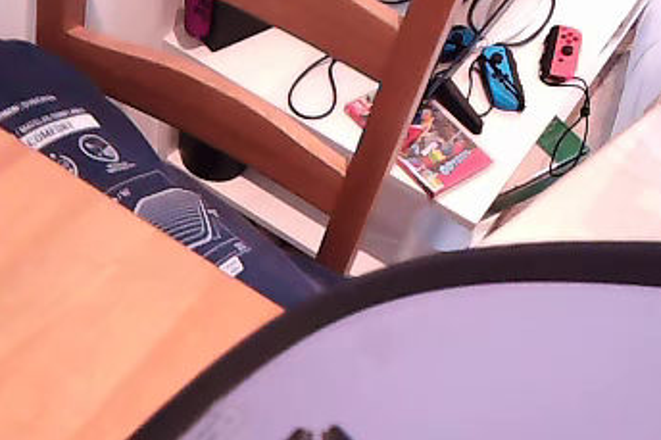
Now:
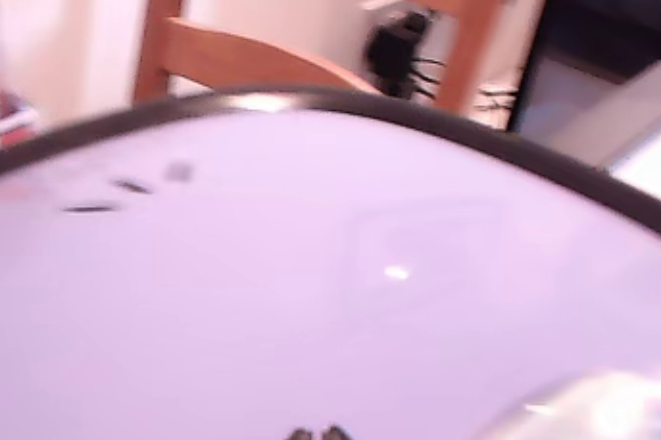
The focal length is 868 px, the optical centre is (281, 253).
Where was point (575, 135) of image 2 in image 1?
out of view
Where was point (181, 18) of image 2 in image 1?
out of view
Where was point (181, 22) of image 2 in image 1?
out of view
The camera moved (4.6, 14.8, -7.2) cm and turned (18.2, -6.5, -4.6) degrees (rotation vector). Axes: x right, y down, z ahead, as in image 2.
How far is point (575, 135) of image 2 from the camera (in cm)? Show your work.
Match in image 1: out of view, so can't triangulate
Depth ≈ 156.4 cm
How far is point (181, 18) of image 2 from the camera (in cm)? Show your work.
Match in image 1: out of view, so can't triangulate
Depth ≈ 81.5 cm
